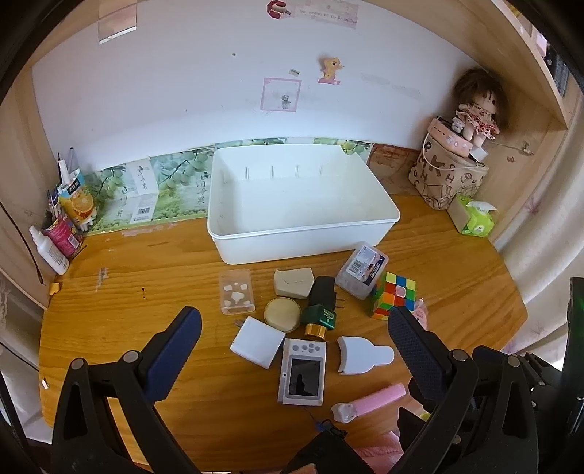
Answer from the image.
Order pixel <373, 388> and pixel <331, 222> by distance to the camera: which is closest? Tell me briefly.
Answer:
Pixel <373, 388>, it seems.
From this vantage point, how far off is pixel <308, 426> (cm)? Answer in a sentence.
Answer:
The camera is 21.5 cm from pixel <308, 426>.
What is the direct line distance between pixel <336, 174> and pixel <331, 222> (cm)? Tell me briefly.
Answer:
Estimated: 16.1 cm.
